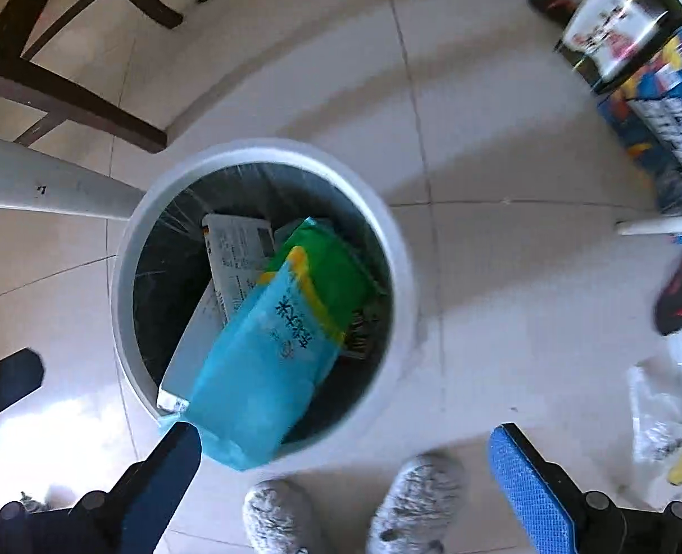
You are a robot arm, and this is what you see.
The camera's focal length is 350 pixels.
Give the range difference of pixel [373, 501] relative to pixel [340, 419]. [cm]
about 24.2 centimeters
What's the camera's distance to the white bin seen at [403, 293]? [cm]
about 21.3 centimeters
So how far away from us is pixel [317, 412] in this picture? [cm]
about 26.7 centimeters
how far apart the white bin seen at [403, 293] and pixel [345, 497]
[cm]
about 44.0 centimeters
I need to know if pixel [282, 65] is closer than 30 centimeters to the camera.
no
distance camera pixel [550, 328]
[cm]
about 44.6 centimeters
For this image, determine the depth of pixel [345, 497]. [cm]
about 48.1 centimeters
